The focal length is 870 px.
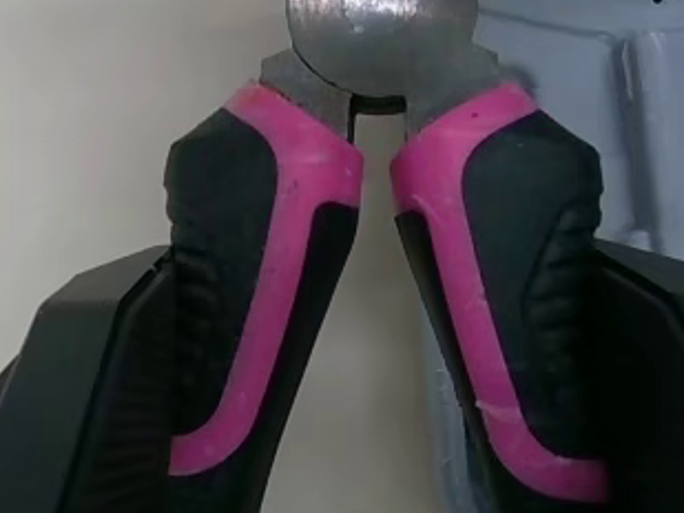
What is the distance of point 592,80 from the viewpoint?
181 millimetres

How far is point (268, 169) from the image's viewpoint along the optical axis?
89 millimetres

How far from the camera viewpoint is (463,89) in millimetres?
101

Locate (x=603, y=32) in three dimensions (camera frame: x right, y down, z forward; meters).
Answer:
(0.055, -0.047, 0.183)

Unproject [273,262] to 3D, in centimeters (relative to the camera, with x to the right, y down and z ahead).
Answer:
(-0.7, 0.1, 8.5)

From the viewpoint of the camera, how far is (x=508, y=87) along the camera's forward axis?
0.101 m

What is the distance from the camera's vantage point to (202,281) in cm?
8.7

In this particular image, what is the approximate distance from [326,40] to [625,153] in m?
0.092

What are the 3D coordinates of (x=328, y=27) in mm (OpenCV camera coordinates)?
(-2, -28, 106)

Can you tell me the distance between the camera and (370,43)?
105 millimetres

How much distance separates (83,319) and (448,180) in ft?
0.133

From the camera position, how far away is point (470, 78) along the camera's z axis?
0.102 metres

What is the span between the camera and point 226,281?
0.086m

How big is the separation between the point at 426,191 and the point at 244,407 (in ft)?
0.097

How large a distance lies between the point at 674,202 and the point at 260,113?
0.104 metres

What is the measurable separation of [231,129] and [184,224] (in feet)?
0.040

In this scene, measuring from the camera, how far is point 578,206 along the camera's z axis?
0.092 m
